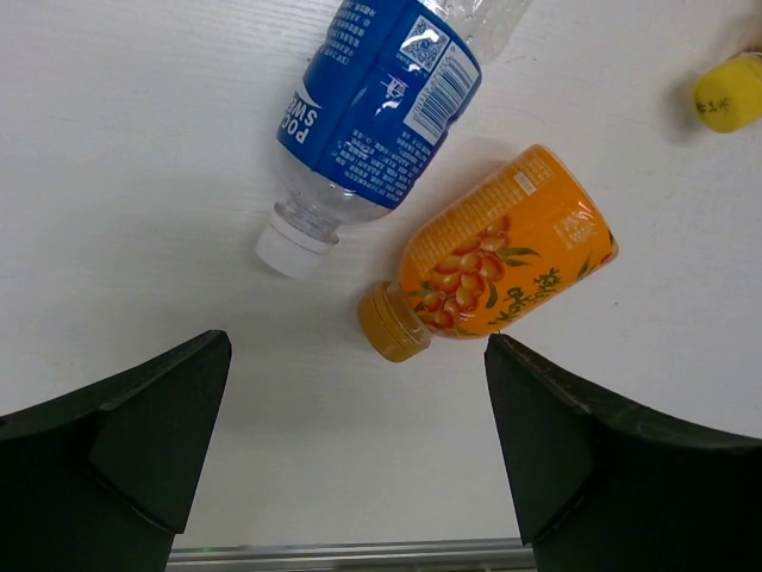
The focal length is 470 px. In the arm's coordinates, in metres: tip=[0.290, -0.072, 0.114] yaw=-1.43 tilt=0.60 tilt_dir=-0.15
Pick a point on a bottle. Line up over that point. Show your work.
Bottle: pixel (395, 70)
Going straight down, the gripper lands at: (325, 263)
Error right in the image ≈ 0.021 m
Error up in the image ≈ 0.085 m
Image right, in the arm's axes = (cos(yaw), sin(yaw)) = (cos(-1.43), sin(-1.43)) = (0.140, -0.990)
Image up, in the arm's axes = (-sin(yaw), cos(yaw)) = (0.990, 0.140)
Move = error right · image right + error up · image up = 0.021 · (0.140, -0.990) + 0.085 · (0.990, 0.140) = (0.087, -0.009) m
Goal = tip + move = (0.290, -0.072) + (0.087, -0.009) = (0.377, -0.081) m
Distance to move = √(0.087² + (-0.009)²) = 0.087 m
Already lined up (within 0.02 m)? 0.087 ≥ 0.02, so no
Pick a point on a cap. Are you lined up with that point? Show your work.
Cap: pixel (729, 94)
Going straight down, the gripper lands at: (325, 263)
Error right in the image ≈ 0.190 m
Error up in the image ≈ 0.082 m
Image right, in the arm's axes = (cos(yaw), sin(yaw)) = (cos(-1.43), sin(-1.43)) = (0.140, -0.990)
Image up, in the arm's axes = (-sin(yaw), cos(yaw)) = (0.990, 0.140)
Move = error right · image right + error up · image up = 0.190 · (0.140, -0.990) + 0.082 · (0.990, 0.140) = (0.108, -0.177) m
Goal = tip + move = (0.290, -0.072) + (0.108, -0.177) = (0.398, -0.249) m
Distance to move = √(0.108² + (-0.177)²) = 0.207 m
Lined up (within 0.02 m)? 0.207 ≥ 0.02, so no
